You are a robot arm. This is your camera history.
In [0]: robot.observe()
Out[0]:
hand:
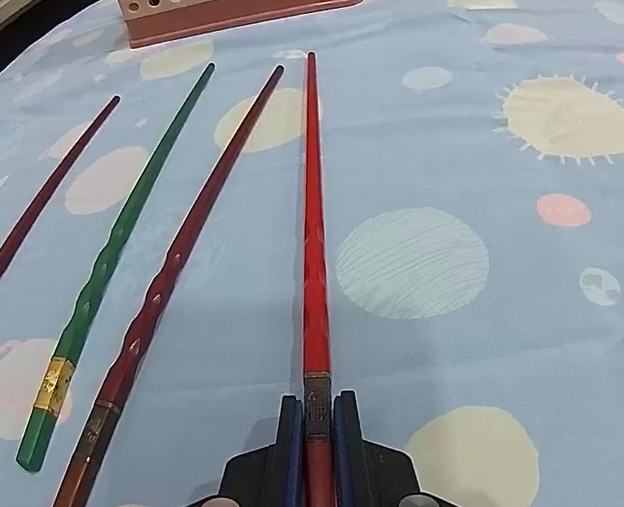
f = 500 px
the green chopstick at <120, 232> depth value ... 19.5 cm
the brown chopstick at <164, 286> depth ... 16.9 cm
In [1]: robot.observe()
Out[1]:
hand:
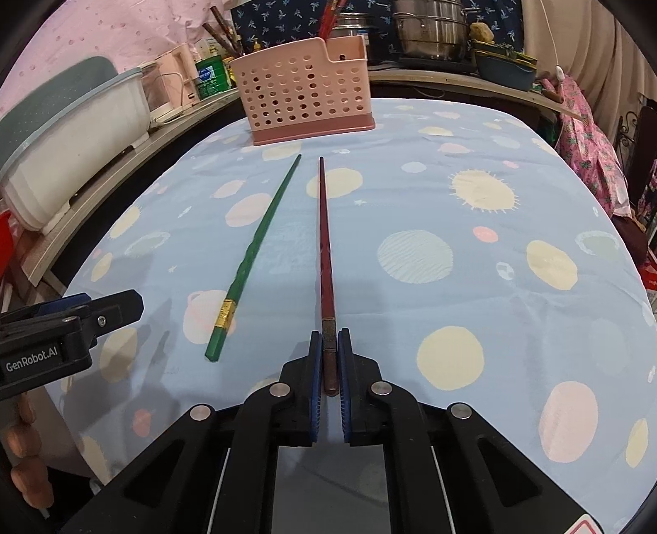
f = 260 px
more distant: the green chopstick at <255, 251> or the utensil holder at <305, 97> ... the utensil holder
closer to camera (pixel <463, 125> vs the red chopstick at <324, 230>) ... the red chopstick at <324, 230>
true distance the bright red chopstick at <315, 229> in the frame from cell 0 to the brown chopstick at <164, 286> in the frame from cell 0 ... 5.6 cm
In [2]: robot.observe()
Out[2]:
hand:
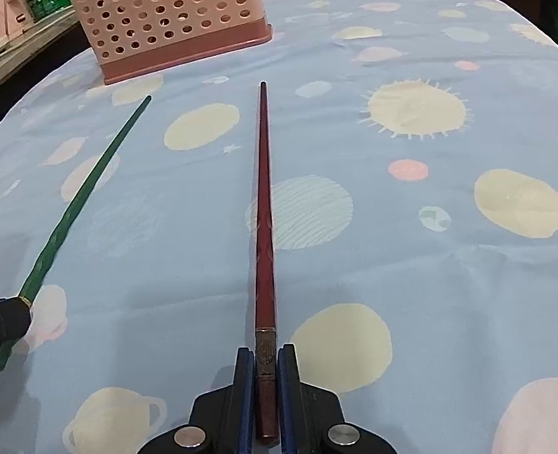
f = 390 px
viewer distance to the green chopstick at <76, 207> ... 21.9 cm
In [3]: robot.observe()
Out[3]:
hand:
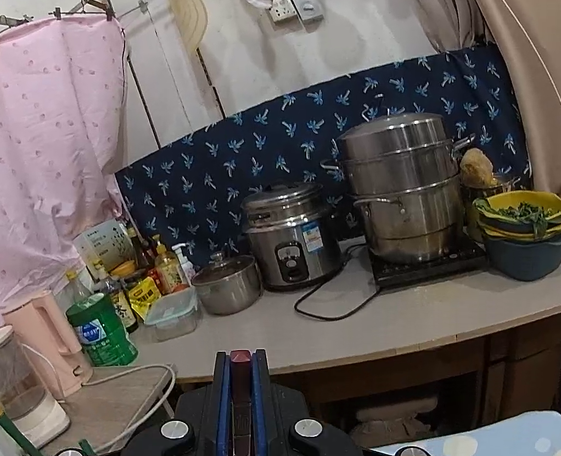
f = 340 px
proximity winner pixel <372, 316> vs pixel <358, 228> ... pixel <372, 316>
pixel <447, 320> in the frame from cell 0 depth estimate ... 14.1 cm
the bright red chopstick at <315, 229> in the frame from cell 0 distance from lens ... 17.3 cm
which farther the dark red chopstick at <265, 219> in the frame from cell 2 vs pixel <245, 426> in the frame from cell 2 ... the dark red chopstick at <265, 219> in the frame from cell 2
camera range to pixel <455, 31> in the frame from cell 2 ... 30.8 cm
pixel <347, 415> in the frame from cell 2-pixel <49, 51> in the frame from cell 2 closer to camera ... pixel <347, 415> in the frame from cell 2
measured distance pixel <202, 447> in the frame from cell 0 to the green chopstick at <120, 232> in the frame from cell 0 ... 10.3 cm
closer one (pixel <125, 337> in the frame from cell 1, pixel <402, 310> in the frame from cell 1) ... pixel <402, 310> in the frame from cell 1
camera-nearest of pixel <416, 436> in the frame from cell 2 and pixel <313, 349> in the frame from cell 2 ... pixel <416, 436> in the frame from cell 2
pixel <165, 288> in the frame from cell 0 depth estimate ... 16.9 cm
